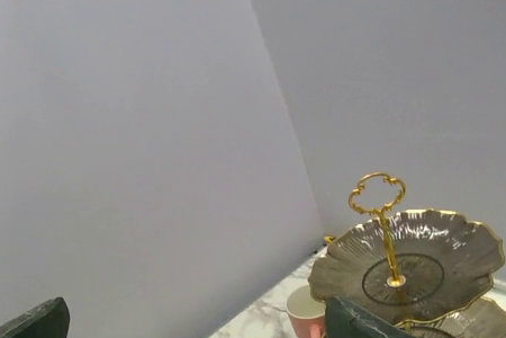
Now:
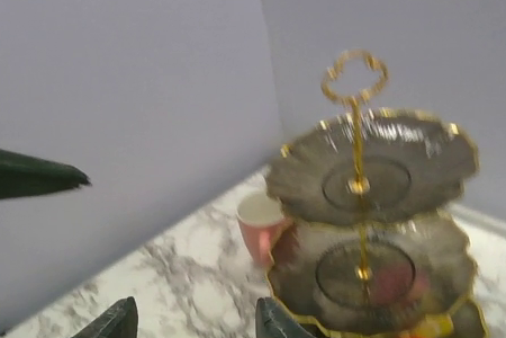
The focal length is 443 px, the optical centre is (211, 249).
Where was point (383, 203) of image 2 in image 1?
[421, 295]
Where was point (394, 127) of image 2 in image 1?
[421, 226]
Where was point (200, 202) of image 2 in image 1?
[250, 297]
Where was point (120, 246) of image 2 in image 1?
out of view
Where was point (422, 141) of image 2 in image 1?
[448, 235]
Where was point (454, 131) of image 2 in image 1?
[478, 225]
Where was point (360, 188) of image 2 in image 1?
[397, 283]
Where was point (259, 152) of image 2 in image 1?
[301, 245]
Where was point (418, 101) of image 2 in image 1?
[447, 189]
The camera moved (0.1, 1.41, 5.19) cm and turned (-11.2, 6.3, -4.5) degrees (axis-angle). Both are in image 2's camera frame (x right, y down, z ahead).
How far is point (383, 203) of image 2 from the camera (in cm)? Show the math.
Same point in image 1: (421, 295)
Lens distortion: small
Corrected for the turn = (421, 295) rotated by (11.2, -6.3, 4.5) degrees = (363, 222)
Shift in x = 363 - 383 = -20 px
Pixels from centre = 363 - 211 = 152 px
Depth = (focal length × move right - pixels from centre × move ahead) / shift = (443 × 0.1 - 152 × 5.19) / (-20) = (44.3 - 788.88) / (-20) = -744.58 / (-20) = 37.2 cm
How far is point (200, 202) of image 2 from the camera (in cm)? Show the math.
Same point in image 1: (250, 297)
Lens distortion: small
Corrected for the turn = (250, 297) rotated by (11.2, -6.3, 4.5) degrees = (201, 211)
Shift in y = 211 - 202 = 9 px, too small to triangulate
Depth ≈ 88.8 cm
